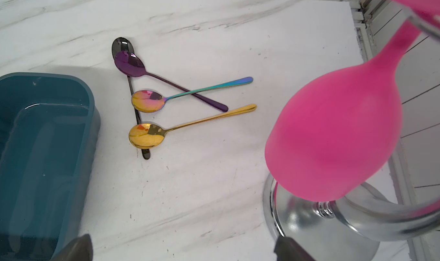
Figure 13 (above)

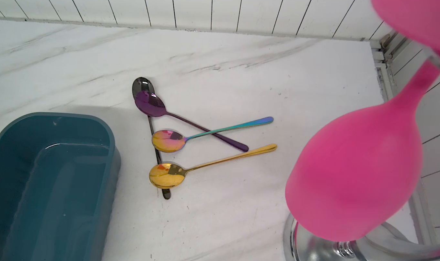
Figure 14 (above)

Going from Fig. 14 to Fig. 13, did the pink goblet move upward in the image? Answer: Yes.
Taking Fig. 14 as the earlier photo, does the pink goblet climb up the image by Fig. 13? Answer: Yes.
